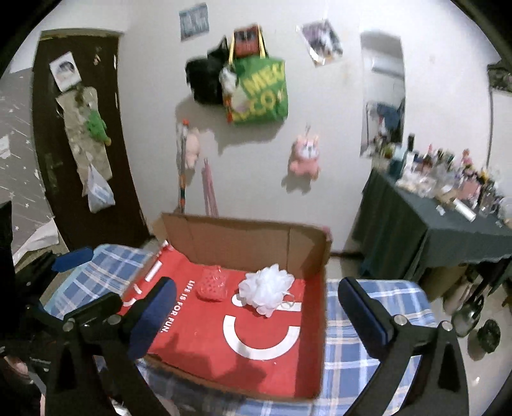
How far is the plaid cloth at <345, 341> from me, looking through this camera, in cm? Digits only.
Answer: 27.0
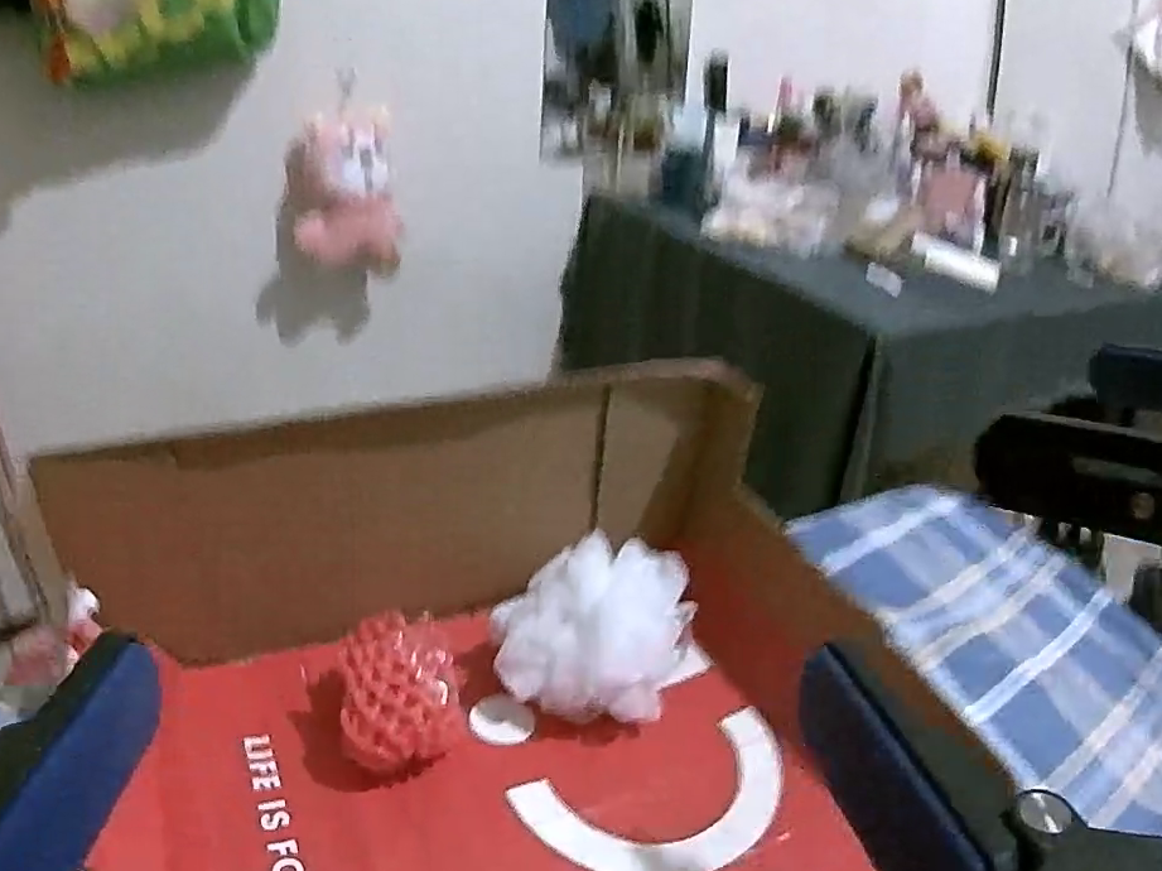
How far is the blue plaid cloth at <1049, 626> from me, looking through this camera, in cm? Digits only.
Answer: 40.1
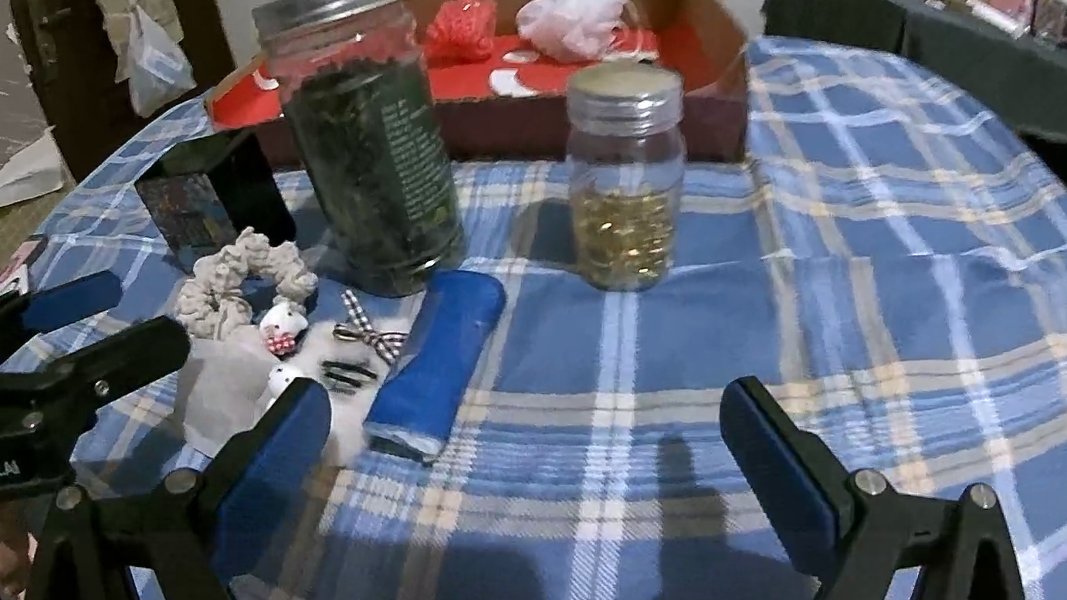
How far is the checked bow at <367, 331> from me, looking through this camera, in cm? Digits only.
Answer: 16.4
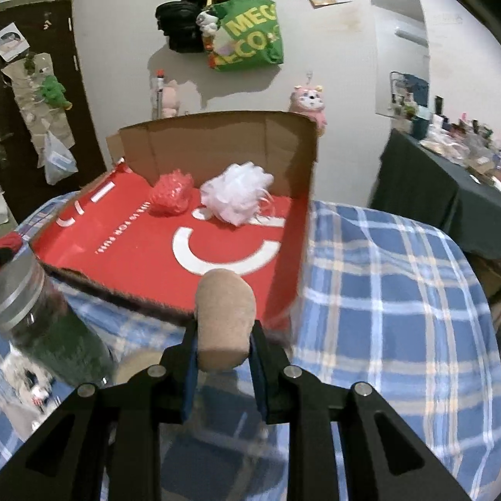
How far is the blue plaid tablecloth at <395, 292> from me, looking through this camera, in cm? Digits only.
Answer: 20.4
